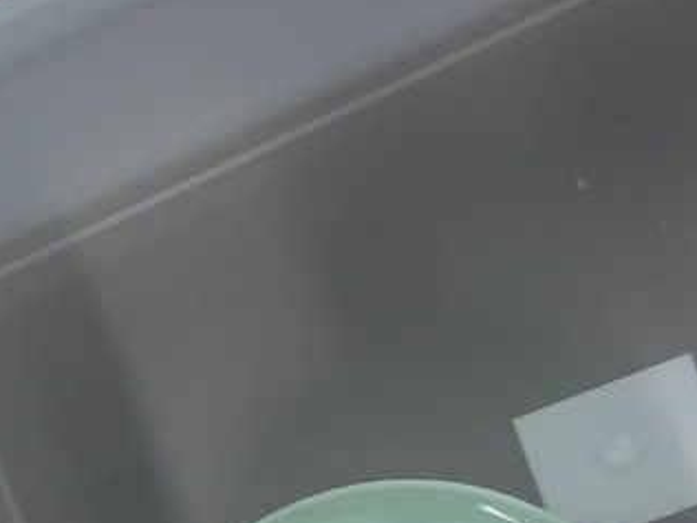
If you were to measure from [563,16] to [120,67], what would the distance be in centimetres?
11.3

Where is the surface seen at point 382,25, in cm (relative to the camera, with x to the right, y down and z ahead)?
(0.8, -5.7, 25.7)

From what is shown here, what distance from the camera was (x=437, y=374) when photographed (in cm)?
25.4

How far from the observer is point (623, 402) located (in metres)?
0.253

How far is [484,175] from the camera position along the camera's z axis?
0.850 feet

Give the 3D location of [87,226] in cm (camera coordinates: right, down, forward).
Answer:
(-6.6, -0.9, 25.8)

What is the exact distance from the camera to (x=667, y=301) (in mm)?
256

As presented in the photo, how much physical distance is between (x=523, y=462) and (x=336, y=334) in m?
0.055

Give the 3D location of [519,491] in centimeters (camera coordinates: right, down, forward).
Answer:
(4.2, 5.6, 25.2)

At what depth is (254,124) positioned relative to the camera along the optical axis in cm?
26.0

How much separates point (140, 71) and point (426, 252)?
0.273ft

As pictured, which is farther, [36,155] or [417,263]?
[417,263]

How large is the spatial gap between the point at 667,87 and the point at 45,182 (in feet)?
0.503

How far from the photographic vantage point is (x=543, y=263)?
10.11 inches

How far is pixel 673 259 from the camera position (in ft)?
0.843

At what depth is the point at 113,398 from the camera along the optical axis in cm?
25.4

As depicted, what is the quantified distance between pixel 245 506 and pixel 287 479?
12 mm

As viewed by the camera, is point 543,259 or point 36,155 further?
point 543,259

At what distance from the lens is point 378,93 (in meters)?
0.261

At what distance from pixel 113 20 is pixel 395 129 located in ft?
0.333

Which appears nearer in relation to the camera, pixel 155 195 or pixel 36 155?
pixel 36 155
